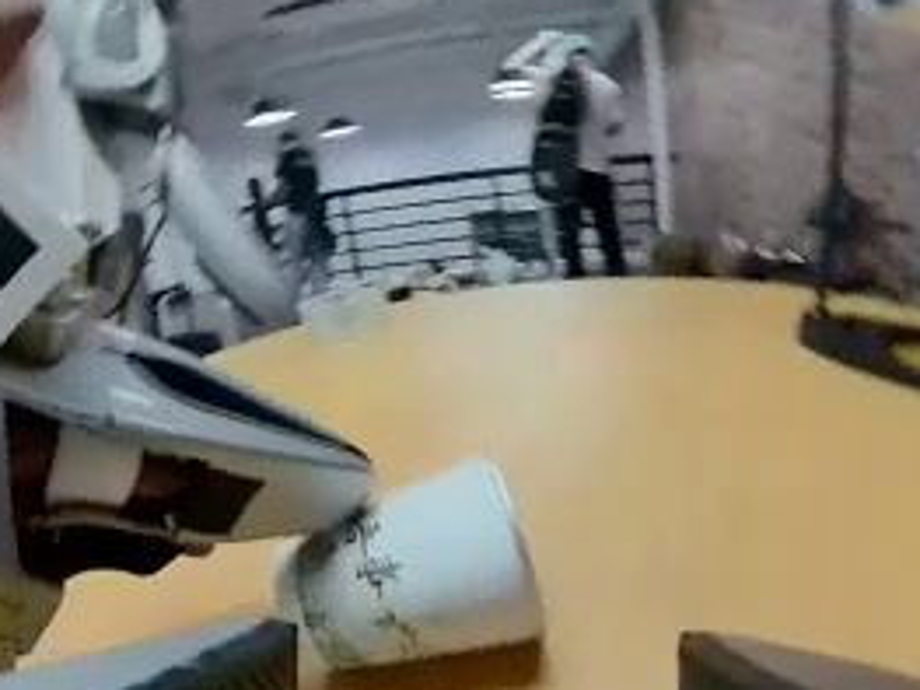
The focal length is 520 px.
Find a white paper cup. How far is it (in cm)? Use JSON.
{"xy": [418, 562], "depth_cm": 16.9}
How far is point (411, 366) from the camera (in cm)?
53.4
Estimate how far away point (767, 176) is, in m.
2.733
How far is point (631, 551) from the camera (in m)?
0.246
